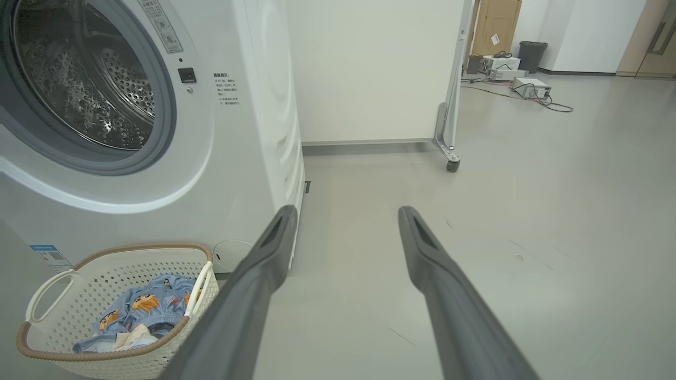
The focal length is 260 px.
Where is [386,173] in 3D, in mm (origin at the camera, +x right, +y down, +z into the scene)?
(211, -157, 1094)

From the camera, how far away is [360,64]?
99.1cm

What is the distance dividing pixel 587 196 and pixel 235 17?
3.979 ft

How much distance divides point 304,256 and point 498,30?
3661mm

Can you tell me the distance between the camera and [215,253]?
587mm

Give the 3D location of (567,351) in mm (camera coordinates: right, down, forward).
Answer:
(454, 276, 486)

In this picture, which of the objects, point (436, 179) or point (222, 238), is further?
point (436, 179)

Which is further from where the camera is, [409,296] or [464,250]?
[464,250]

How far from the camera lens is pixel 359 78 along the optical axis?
1020mm

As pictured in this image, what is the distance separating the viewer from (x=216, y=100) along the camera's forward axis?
389mm

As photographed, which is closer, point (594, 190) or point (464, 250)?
point (464, 250)

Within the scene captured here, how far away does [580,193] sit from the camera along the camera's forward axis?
0.926 metres

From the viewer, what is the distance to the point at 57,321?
17.92 inches

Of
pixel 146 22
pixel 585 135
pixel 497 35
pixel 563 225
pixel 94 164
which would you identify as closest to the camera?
pixel 146 22

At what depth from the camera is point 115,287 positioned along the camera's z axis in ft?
1.889

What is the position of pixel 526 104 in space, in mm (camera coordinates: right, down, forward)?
(1479, -821, 1972)

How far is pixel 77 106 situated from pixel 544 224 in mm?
1305

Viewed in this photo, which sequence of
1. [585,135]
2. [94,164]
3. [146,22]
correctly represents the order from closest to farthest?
[146,22] → [94,164] → [585,135]

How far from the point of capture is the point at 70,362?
365 mm

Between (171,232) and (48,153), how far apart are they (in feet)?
0.792

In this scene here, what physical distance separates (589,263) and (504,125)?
46.20 inches

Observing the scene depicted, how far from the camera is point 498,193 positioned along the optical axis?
943 millimetres

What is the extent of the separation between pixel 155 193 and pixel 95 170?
0.336 feet
